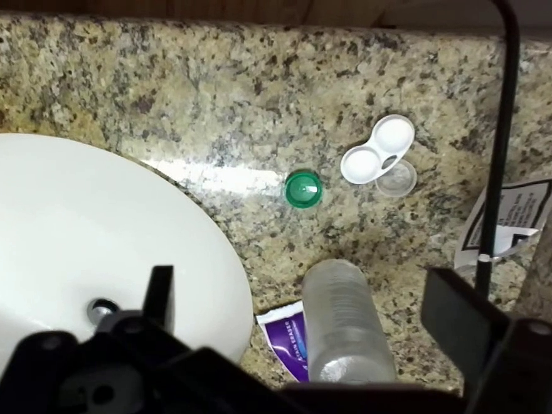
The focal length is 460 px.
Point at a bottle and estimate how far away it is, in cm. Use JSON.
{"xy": [344, 320], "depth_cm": 32.1}
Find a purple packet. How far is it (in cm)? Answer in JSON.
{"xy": [287, 339], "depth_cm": 43.0}
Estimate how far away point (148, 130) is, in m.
0.392
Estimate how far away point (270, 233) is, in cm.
41.0
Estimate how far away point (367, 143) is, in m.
0.362
